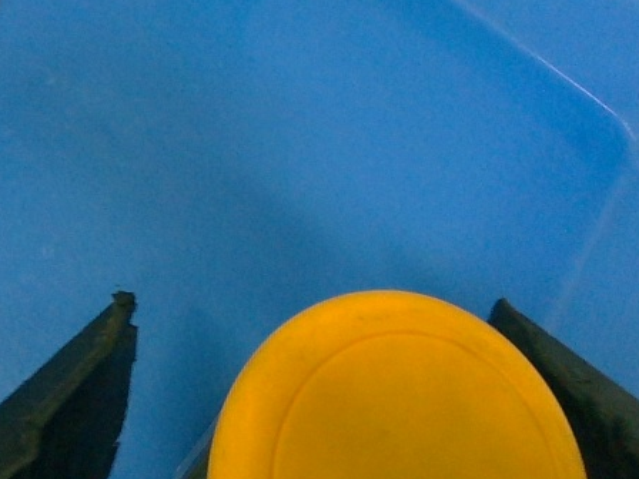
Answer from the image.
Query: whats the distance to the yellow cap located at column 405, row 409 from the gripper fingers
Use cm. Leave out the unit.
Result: 3.4
